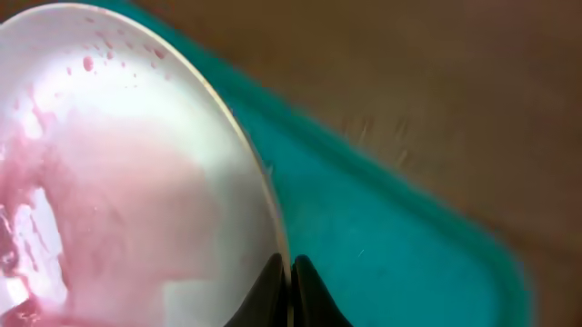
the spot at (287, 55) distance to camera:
22.9 centimetres.
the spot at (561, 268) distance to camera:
20.5 centimetres.
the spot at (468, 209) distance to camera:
21.0 centimetres.
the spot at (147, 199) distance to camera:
12.4 centimetres.
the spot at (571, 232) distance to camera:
21.1 centimetres.
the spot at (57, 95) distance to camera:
13.7 centimetres.
